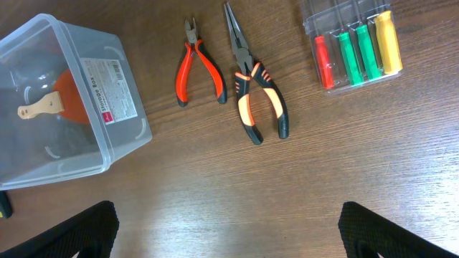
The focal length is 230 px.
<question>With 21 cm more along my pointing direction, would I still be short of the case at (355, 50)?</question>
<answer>no</answer>
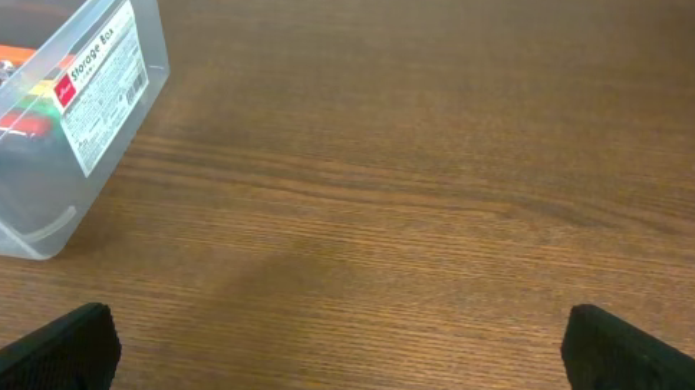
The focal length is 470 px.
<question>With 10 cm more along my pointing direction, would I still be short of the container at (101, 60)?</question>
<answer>yes</answer>
